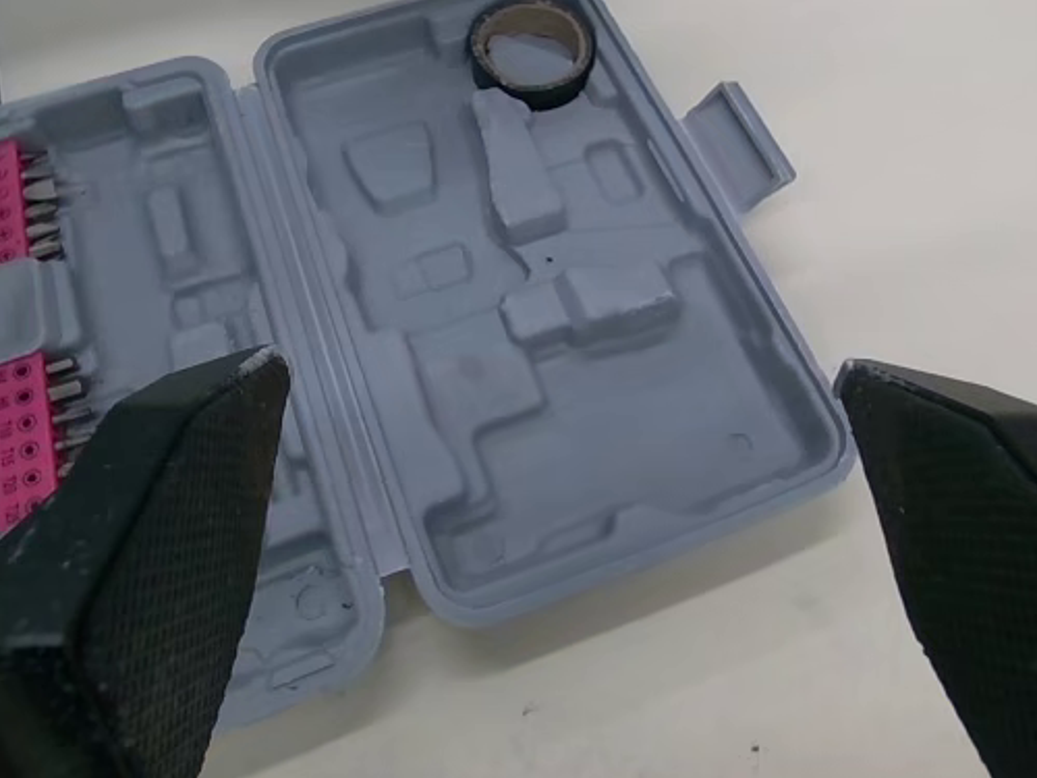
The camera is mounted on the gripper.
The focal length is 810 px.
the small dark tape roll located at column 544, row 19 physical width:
1.7 inches
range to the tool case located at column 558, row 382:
9.0 inches
